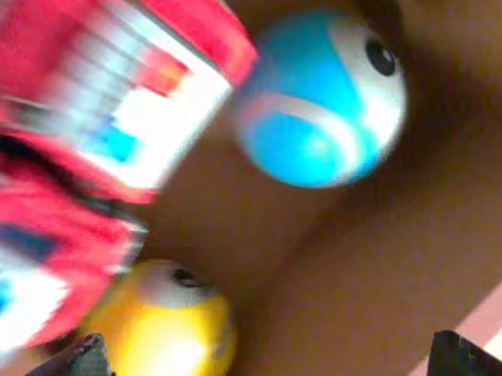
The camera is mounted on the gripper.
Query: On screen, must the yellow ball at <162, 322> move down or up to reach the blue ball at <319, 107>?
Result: up
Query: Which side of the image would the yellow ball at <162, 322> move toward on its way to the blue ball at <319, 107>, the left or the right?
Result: right
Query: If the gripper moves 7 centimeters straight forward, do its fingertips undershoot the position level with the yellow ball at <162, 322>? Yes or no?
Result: no
